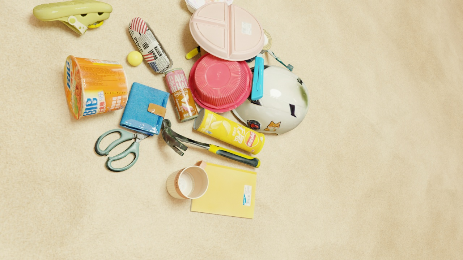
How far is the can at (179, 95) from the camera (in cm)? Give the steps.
Opposite edges: (171, 69), (189, 120)
True size ≈ 15.5 cm
Apparent size = √((189 - 171)² + (120 - 69)²) = 54 px
Focal length ≈ 330 px
Depth = focal length · true size / apparent size = 330 · 15.5 / 54 = 94.7 cm
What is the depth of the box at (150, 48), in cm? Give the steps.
Opposite edges: (131, 20), (166, 71)
True size ≈ 17.2 cm
Apparent size = √((166 - 131)² + (71 - 20)²) = 62 px
Depth = focal length · true size / apparent size = 330 · 17.2 / 62 = 91.5 cm
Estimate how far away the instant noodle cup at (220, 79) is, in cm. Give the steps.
Opposite edges: (188, 82), (252, 82)
True size ≈ 18.4 cm
Apparent size = 252 - 188 = 64 px
Depth = focal length · true size / apparent size = 330 · 18.4 / 64 = 94.9 cm
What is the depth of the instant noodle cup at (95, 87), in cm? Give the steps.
Opposite edges: (63, 87), (127, 87)
True size ≈ 15.5 cm
Apparent size = 127 - 63 = 64 px
Depth = focal length · true size / apparent size = 330 · 15.5 / 64 = 79.9 cm
